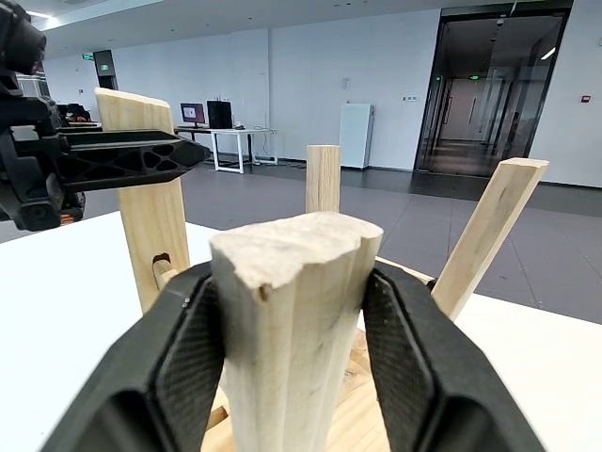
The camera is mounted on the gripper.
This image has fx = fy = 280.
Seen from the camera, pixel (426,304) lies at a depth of 7.1 centimeters.
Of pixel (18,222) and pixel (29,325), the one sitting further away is pixel (29,325).
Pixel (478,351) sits 6.0 centimeters from the camera.
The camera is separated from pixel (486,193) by 15.1 centimeters.
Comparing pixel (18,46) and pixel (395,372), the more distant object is pixel (18,46).
